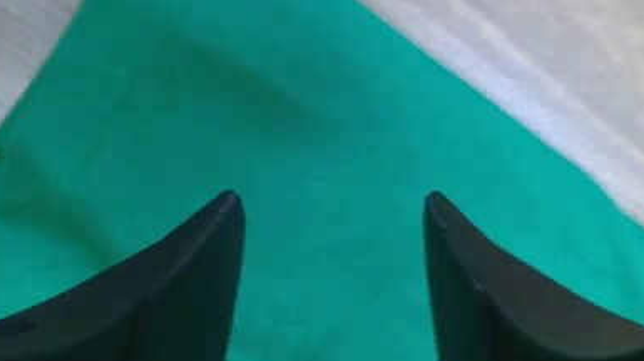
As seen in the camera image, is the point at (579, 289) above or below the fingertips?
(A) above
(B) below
(B)
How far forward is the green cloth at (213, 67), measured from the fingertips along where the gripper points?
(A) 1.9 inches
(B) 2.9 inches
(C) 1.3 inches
(A)
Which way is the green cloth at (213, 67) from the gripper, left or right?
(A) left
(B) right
(A)
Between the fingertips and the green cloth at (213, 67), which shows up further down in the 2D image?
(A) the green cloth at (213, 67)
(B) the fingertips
(B)
